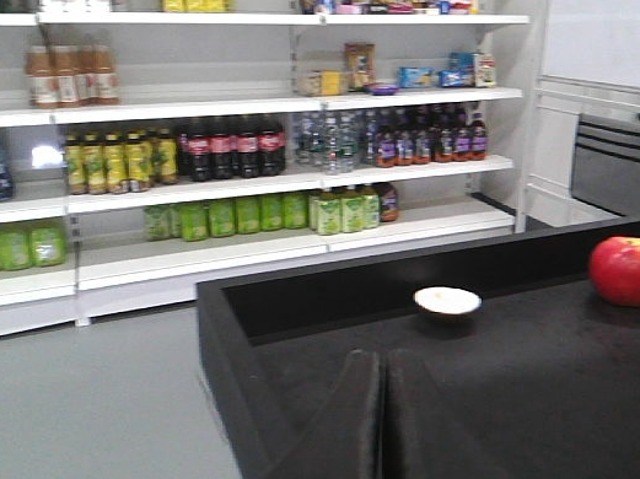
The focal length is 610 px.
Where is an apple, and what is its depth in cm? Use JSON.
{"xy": [627, 267], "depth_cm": 76.4}
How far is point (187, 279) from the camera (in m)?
2.24
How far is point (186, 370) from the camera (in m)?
1.88
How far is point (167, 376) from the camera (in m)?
1.85
